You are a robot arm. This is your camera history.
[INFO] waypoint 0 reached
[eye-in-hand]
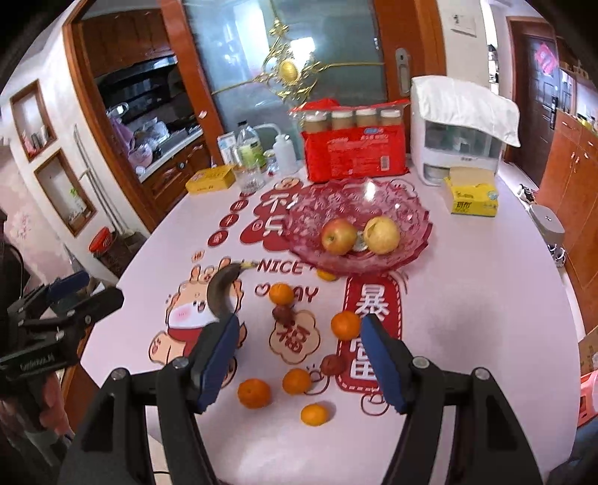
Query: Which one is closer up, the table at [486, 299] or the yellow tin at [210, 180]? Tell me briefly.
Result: Looks like the table.
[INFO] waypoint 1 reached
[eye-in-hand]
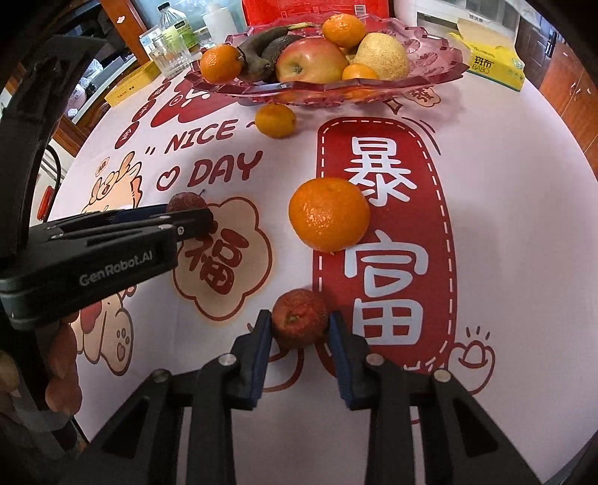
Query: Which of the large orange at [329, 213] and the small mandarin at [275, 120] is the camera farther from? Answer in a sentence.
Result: I'd go with the small mandarin.
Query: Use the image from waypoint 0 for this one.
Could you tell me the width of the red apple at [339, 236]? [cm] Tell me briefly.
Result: Maybe 6.3 centimeters.
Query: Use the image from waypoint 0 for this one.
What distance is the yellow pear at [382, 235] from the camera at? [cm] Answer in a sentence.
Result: That's 36.1 centimeters.
